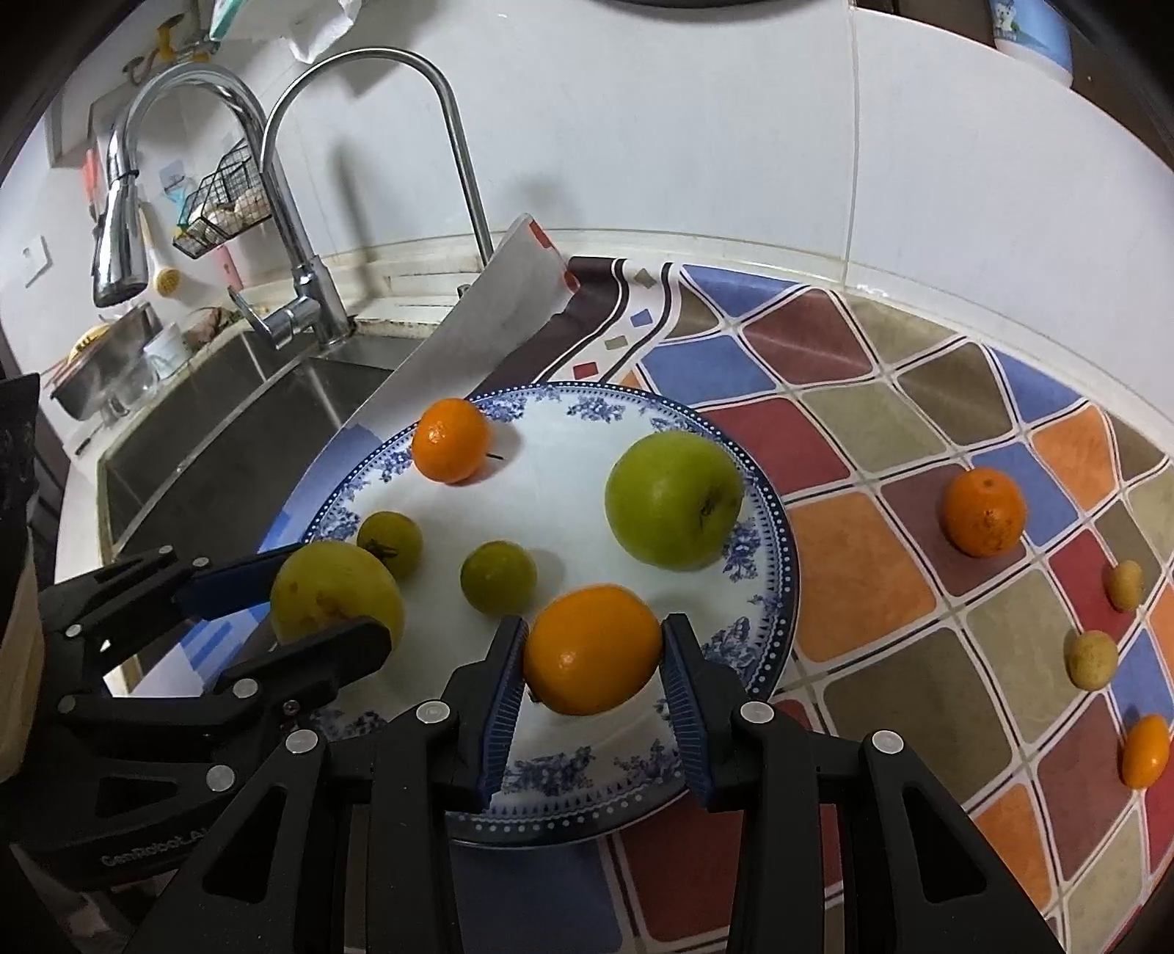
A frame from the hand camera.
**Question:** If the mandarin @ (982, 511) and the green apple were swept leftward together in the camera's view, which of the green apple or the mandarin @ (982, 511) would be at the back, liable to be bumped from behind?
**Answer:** the mandarin

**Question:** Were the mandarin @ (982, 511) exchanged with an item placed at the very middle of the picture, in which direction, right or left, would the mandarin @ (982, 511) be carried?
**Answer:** left

